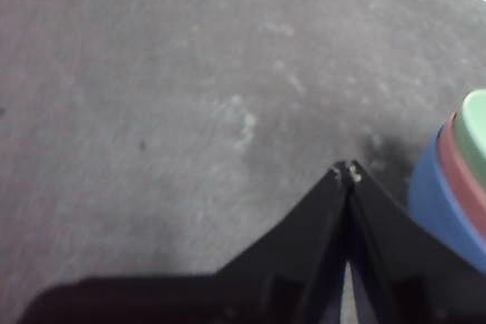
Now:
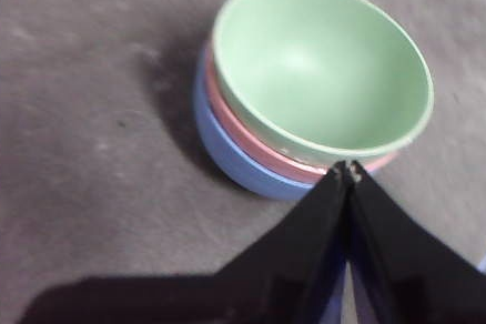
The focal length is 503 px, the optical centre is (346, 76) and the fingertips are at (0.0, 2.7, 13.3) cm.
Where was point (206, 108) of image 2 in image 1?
[435, 165]
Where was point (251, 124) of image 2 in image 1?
[483, 179]
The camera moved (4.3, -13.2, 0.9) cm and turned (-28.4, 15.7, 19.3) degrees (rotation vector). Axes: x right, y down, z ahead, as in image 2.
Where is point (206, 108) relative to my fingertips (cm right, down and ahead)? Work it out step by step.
Same point in image 1: (435, 165)
Lens distortion: small
Without the rotation = (435, 165) rotated by (28.4, -15.7, -19.3) degrees = (278, -99)
Parallax in y = -99 − 108 = -207 px
Pixels from centre = -99 − 76 = -175 px
Depth = (focal length × move down − pixels from centre × move ahead) ÷ parallax = (503 × (-13.2) − (-175) × 0.9) ÷ (-207) = (-6639.6 − (-157.5)) ÷ (-207) = -6482.1 ÷ (-207) = 31.3 cm
Right of the camera = (x − centre x) × depth ÷ focal length = (206 − 346) × 31.3 ÷ 503 = -8.7 cm
Down from the camera = (y − centre y) × depth ÷ focal length = (108 − 76) × 31.3 ÷ 503 = 2.0 cm
Offset = (right, down, depth) − fingertips = (-8.7, 2.0, 31.3) − (0.0, 2.7, 13.3) = (-8.7, -0.7, 18.0) cm
If I closed now, would that point be between the fingertips? no
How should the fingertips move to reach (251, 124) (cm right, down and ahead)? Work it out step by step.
Same point in image 1: (483, 179)
Lens distortion: small
Without the rotation = (483, 179) rotated by (28.4, -15.7, -19.3) degrees = (327, -101)
Parallax in y = -101 − 124 = -225 px
Pixels from centre = -101 − 76 = -177 px
Depth = (focal length × move down − pixels from centre × move ahead) ÷ parallax = (503 × (-13.2) − (-177) × 0.9) ÷ (-225) = (-6639.6 − (-159.3)) ÷ (-225) = -6480.3 ÷ (-225) = 28.8 cm
Right of the camera = (x − centre x) × depth ÷ focal length = (251 − 346) × 28.8 ÷ 503 = -5.4 cm
Down from the camera = (y − centre y) × depth ÷ focal length = (124 − 76) × 28.8 ÷ 503 = 2.7 cm
Offset = (right, down, depth) − fingertips = (-5.4, 2.7, 28.8) − (0.0, 2.7, 13.3) = (-5.4, 0.0, 15.5) cm
If I closed now, would that point be between the fingertips? no
